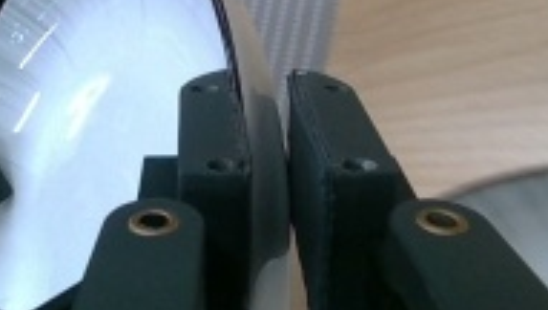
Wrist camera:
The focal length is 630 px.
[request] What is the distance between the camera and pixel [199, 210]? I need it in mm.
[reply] Roughly 75 mm.
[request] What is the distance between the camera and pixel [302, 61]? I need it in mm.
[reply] Roughly 305 mm.
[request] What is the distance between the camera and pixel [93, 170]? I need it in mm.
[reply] Roughly 195 mm.
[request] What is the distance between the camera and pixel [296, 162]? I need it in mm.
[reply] Roughly 91 mm.
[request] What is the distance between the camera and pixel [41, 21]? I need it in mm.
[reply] Roughly 206 mm.
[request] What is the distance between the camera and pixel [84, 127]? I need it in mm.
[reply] Roughly 202 mm.
